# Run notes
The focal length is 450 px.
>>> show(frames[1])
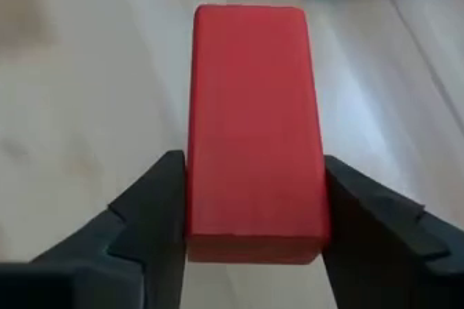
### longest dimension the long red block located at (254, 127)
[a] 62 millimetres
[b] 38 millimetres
a

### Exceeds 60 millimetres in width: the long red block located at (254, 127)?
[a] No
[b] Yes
a

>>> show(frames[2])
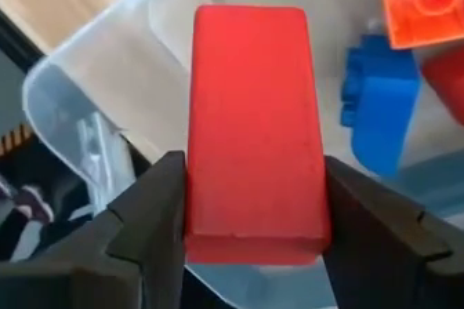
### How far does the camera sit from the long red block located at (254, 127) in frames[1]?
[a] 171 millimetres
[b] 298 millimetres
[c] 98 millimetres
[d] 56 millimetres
c

